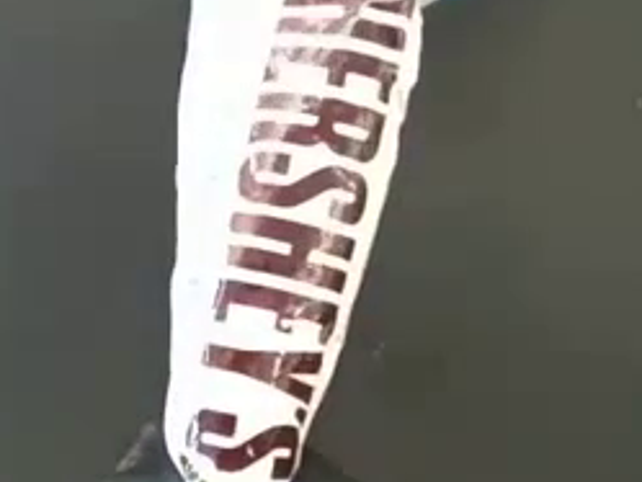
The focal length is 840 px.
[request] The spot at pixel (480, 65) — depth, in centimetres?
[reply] 16.9 centimetres
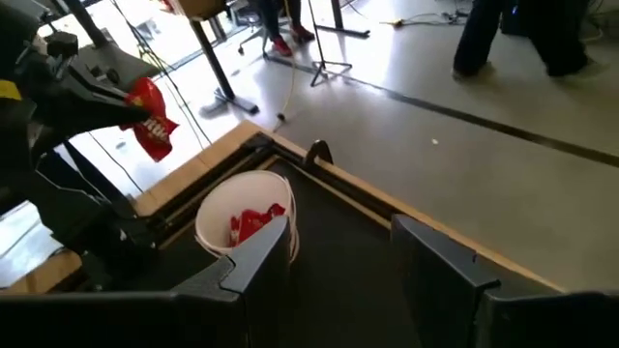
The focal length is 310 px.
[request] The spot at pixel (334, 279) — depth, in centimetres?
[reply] 48.0 centimetres
